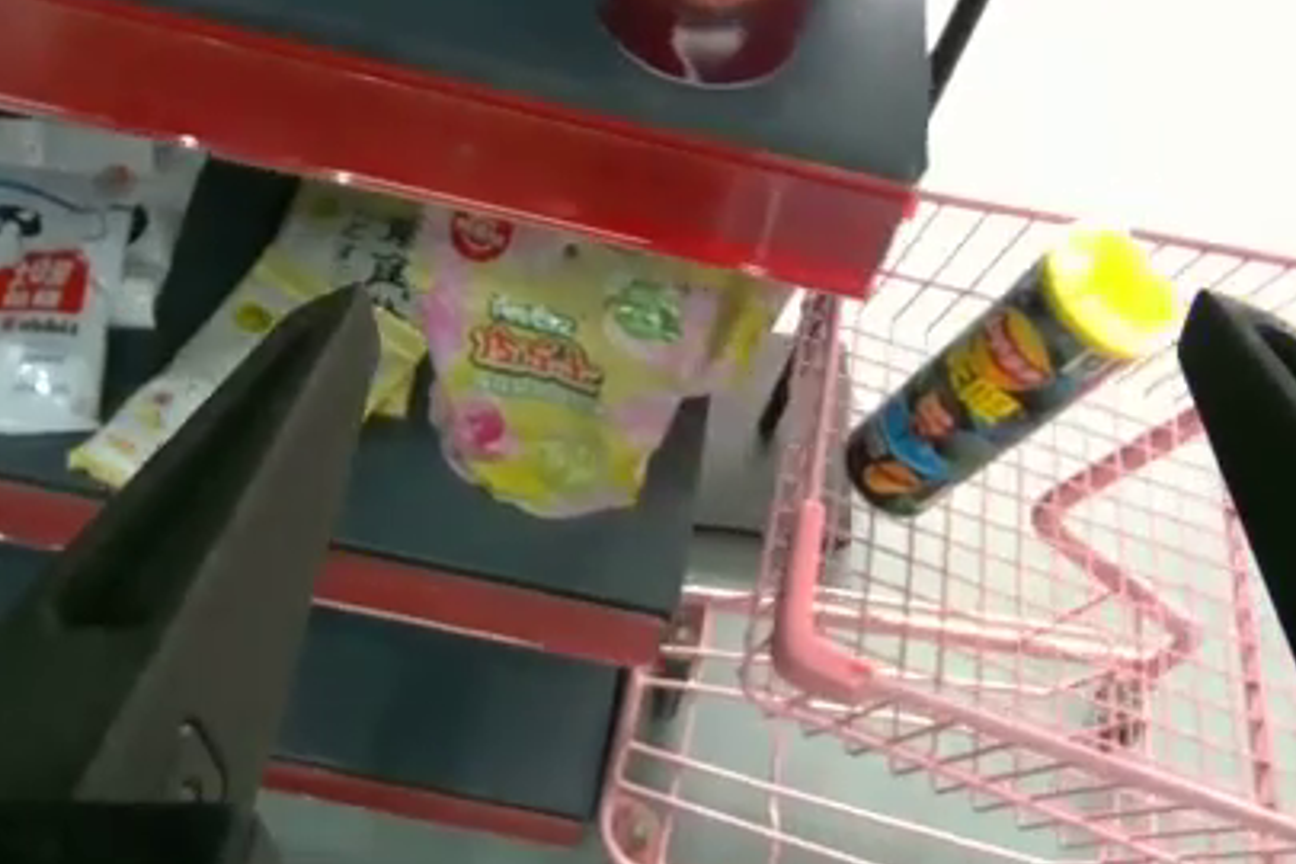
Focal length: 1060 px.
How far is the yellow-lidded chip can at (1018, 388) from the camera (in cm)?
53.4
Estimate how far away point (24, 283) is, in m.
0.655
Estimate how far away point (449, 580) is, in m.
0.657
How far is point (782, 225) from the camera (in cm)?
32.3
